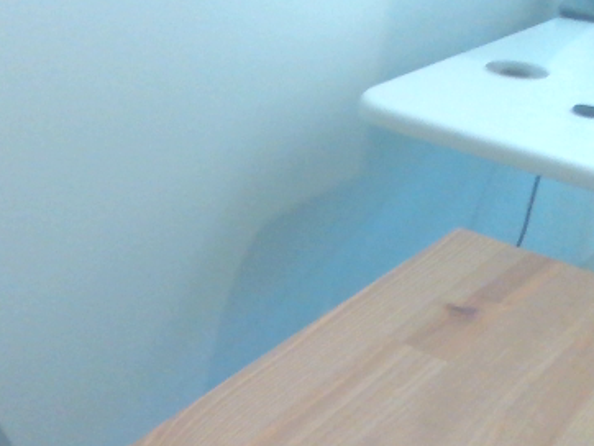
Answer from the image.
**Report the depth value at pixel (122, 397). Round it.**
Roughly 94 centimeters.

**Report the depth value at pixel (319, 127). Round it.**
Roughly 104 centimeters.

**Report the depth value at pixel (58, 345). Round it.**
Roughly 84 centimeters.

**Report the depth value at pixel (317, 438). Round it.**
Roughly 51 centimeters.

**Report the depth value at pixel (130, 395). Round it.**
Roughly 95 centimeters.

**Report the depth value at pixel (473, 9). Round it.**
Roughly 122 centimeters.

